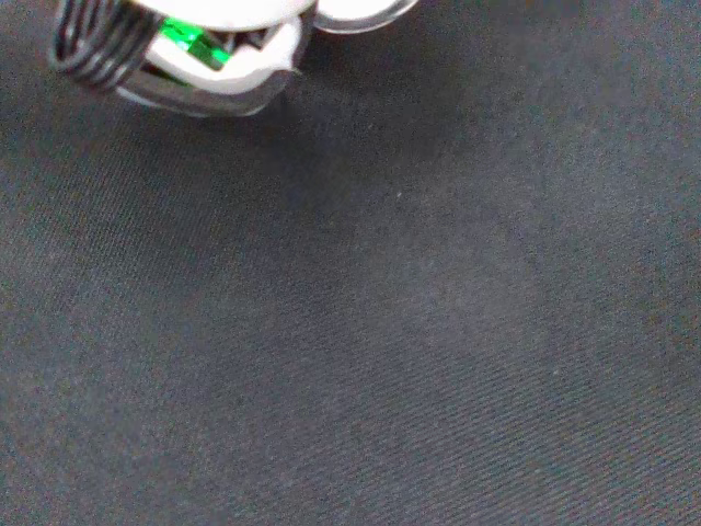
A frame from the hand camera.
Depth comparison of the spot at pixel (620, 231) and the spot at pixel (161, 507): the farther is the spot at pixel (620, 231).
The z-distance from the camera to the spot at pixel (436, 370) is 0.11 m.
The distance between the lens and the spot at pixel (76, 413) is 0.10 m.
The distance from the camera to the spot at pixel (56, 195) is 0.11 m.
